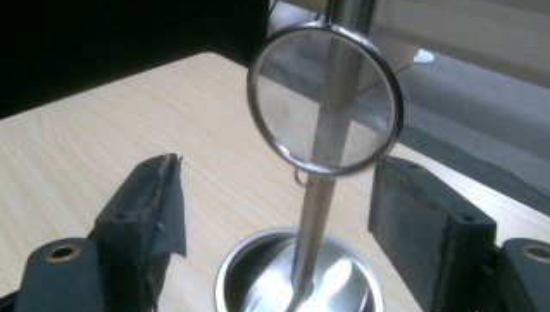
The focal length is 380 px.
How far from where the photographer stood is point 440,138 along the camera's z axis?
1.74 metres

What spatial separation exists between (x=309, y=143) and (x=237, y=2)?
1193 mm

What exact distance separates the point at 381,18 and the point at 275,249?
5.107 feet

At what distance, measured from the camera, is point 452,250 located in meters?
0.07

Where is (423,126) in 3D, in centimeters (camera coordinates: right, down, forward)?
(67.6, -13.5, 178.9)

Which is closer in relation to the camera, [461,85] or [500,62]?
[500,62]

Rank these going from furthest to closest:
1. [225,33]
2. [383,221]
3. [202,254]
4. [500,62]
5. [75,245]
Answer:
[500,62], [225,33], [202,254], [383,221], [75,245]

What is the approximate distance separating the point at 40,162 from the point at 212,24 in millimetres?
869

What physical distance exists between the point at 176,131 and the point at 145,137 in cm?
4.3

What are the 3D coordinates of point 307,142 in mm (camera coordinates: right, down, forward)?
(14, -6, 171)

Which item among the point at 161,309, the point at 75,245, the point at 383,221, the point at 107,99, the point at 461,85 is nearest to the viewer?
the point at 75,245

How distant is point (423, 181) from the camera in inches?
3.45

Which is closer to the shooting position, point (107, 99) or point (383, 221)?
point (383, 221)

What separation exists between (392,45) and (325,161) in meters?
1.81

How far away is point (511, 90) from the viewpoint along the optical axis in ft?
6.97

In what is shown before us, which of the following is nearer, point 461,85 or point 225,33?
point 225,33

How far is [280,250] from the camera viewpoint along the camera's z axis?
0.37 m

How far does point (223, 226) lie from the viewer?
15.38 inches

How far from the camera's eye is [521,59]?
1.39 m

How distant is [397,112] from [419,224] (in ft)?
0.22

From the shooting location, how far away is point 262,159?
0.48 meters

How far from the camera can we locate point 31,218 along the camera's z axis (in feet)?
1.23

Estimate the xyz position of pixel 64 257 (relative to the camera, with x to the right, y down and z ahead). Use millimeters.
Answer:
(-36, 18, 62)
